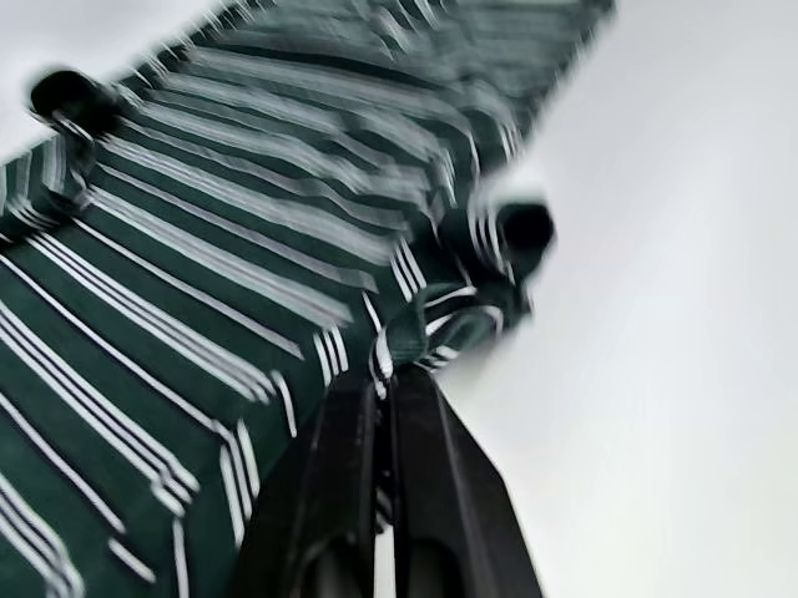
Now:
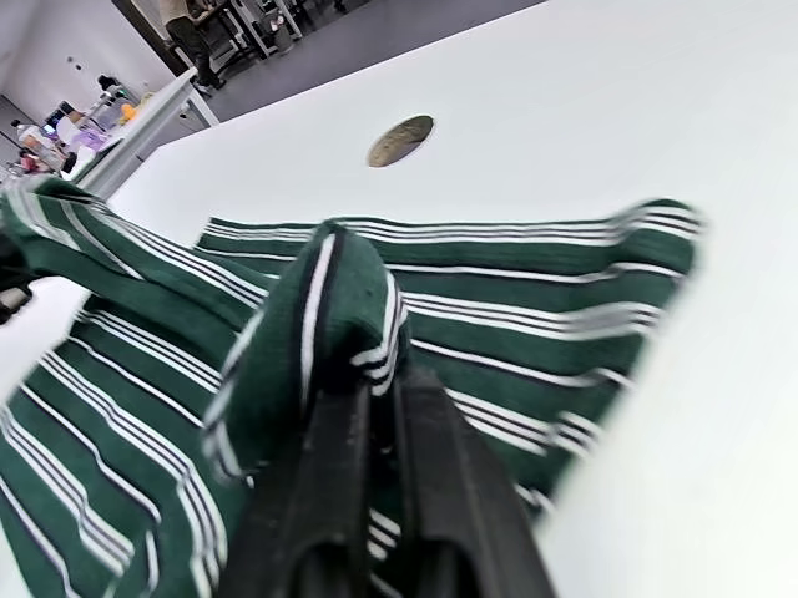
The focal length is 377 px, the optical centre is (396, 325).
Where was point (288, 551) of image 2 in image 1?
on the gripper
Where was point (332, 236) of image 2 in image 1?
moved
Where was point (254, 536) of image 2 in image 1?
on the gripper
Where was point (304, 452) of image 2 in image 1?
on the gripper
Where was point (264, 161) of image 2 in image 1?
out of view
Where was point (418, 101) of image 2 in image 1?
out of view
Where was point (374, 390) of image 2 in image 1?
on the gripper
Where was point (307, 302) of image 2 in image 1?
moved
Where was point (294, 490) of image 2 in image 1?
on the gripper
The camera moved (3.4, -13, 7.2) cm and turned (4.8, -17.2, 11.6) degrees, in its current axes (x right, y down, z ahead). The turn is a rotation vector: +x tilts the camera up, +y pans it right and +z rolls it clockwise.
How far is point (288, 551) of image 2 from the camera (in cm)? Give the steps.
Match in image 1: it moves with the camera, so can't triangulate
Depth by eye ≈ 5.5 cm
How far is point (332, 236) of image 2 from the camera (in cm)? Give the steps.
Match in image 1: it moved, so can't triangulate
Depth by eye ≈ 8.7 cm
